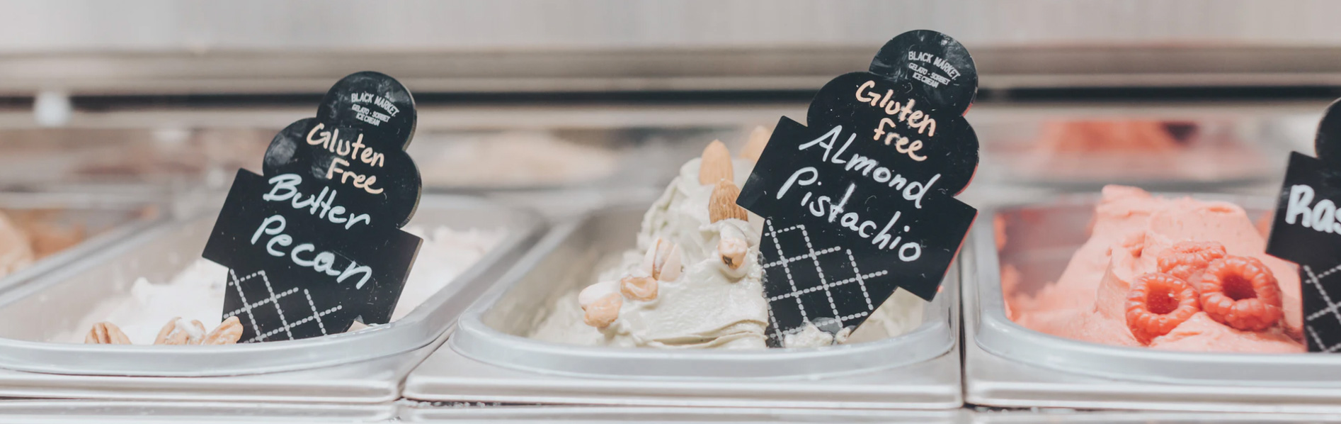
- The white ice cream tray at pixel x=670, y=372 is how far from the camera in meters? Round it.
- 0.39 meters
- I'm wondering how far the almond pistachio gelato at pixel x=694, y=274 is from the white ice cream tray at pixel x=670, y=372. Use meters. Round it.
- 0.05 meters
